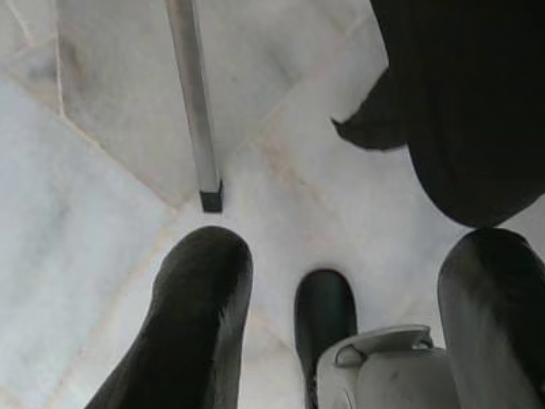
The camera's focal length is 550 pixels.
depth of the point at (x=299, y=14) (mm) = 654
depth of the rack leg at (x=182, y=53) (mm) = 455
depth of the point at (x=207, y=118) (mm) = 540
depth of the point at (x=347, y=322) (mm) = 591
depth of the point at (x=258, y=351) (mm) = 617
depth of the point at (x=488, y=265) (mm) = 85
